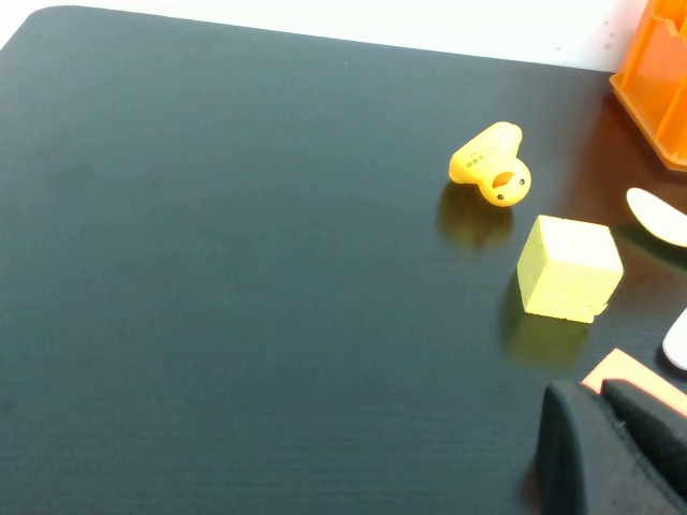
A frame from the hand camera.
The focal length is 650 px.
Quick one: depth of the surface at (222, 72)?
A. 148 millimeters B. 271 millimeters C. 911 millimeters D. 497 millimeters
D
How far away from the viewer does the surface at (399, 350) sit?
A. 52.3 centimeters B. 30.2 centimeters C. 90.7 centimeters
B
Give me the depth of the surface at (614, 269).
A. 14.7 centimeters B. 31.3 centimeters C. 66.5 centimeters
B
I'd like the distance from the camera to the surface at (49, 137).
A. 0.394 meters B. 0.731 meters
A
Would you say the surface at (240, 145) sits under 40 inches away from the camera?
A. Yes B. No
A
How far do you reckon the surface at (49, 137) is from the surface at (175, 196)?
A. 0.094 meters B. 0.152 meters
A
